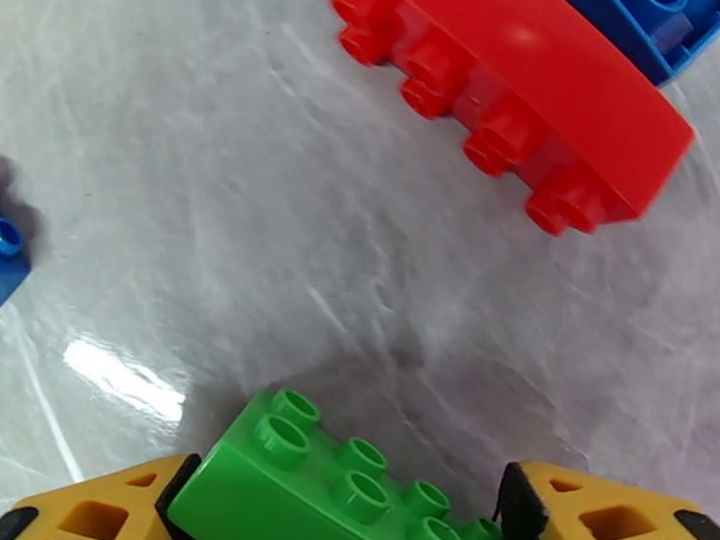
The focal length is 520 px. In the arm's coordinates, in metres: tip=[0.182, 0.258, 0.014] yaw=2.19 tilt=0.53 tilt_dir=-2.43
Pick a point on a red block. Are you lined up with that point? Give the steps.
Red block: pixel (494, 53)
Where the gripper would land: (363, 488)
Gap right in the image ≈ 0.021 m
Gap up in the image ≈ 0.074 m
Image right, in the arm's axes = (cos(yaw), sin(yaw)) = (cos(2.19), sin(2.19)) = (-0.580, 0.814)
Image up, in the arm's axes = (-sin(yaw), cos(yaw)) = (-0.814, -0.580)
Move = gap right × image right + gap up × image up = 0.021 × (-0.580, 0.814) + 0.074 × (-0.814, -0.580) = (-0.072, -0.026) m
Target = tip + move = (0.182, 0.258) + (-0.072, -0.026) = (0.110, 0.232) m
Length of the move = √((-0.072)² + (-0.026)²) = 0.077 m
Lined up (within 0.02 m)? 0.077 ≥ 0.02, so no
